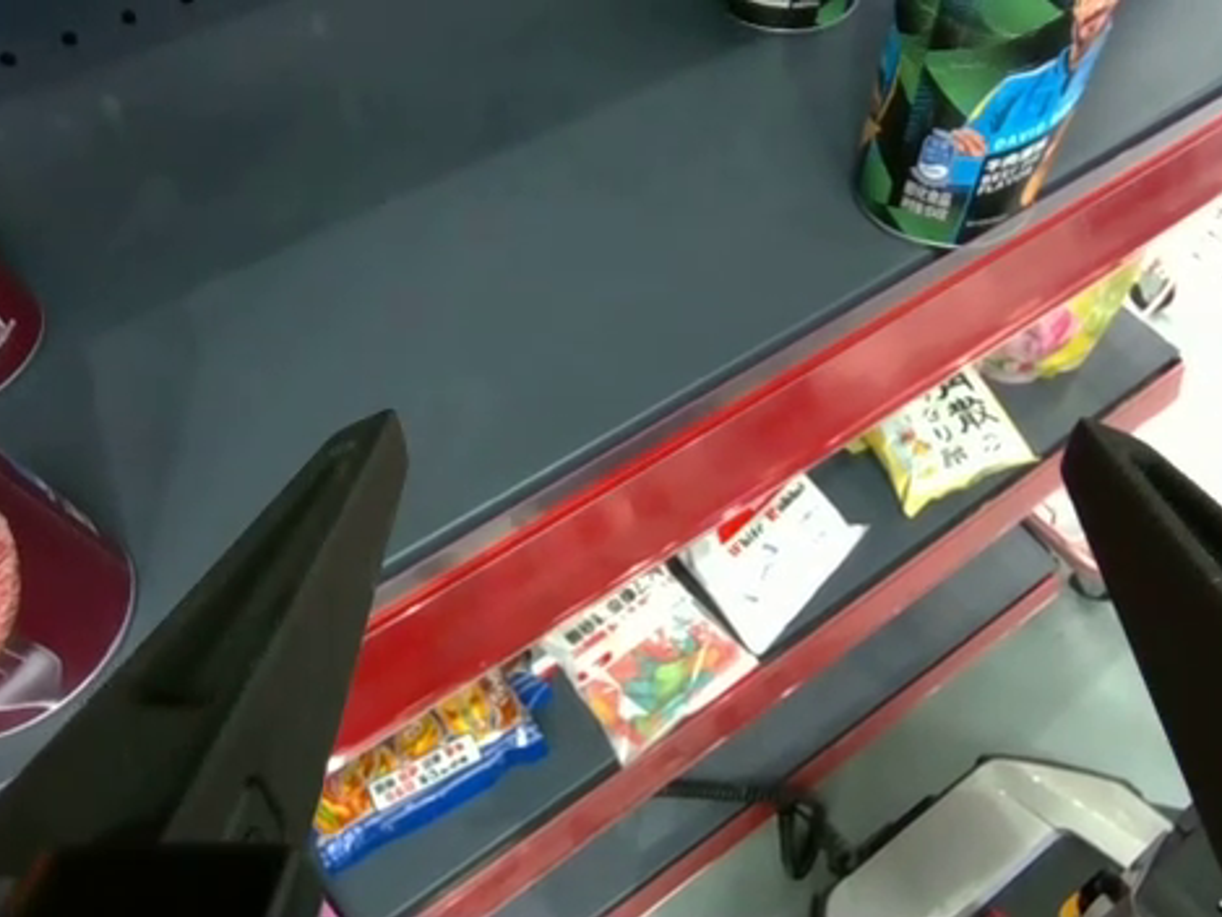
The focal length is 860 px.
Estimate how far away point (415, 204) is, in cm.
31.7
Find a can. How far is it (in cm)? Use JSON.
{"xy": [986, 61], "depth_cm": 24.6}
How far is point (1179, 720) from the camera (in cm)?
10.1
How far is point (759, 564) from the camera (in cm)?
66.0
